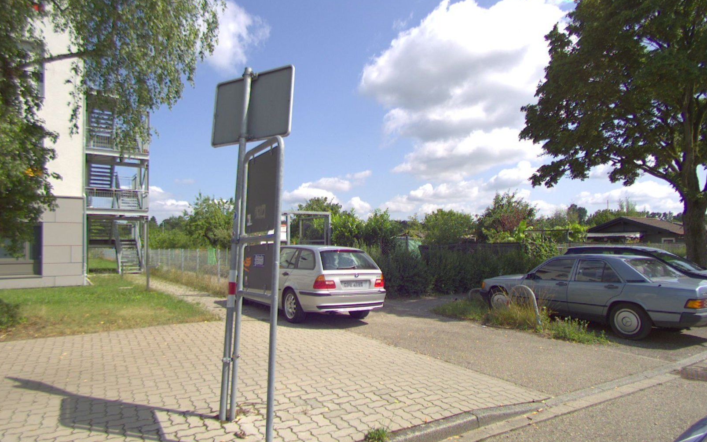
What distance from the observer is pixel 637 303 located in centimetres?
753

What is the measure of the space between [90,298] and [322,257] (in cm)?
647

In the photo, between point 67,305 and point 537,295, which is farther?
point 67,305

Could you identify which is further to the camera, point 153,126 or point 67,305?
point 67,305

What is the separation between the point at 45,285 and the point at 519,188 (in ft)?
96.0

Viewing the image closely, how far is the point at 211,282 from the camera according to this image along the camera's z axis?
1339cm

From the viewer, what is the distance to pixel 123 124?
21.6 feet

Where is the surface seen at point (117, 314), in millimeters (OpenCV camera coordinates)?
(-4548, 1726, 8119)

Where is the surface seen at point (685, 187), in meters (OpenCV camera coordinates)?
(8.60, -0.82, 11.90)

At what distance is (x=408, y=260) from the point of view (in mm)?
12234

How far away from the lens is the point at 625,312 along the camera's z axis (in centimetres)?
763

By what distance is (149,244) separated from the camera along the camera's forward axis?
143 ft

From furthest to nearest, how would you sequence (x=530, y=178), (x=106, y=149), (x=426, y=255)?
1. (x=106, y=149)
2. (x=530, y=178)
3. (x=426, y=255)

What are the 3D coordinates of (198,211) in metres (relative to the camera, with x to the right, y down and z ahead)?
(-12.23, -0.74, 33.72)

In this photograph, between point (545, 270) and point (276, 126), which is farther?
point (545, 270)

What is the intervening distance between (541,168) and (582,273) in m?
7.24

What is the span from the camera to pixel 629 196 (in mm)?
66193

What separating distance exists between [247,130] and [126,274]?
644 inches

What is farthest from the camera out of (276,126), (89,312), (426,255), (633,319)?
(426,255)

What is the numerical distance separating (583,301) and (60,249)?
15886 mm

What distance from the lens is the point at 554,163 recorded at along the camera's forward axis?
599 inches

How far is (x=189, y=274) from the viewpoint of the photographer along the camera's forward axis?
15.5 metres

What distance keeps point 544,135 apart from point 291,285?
30.4ft
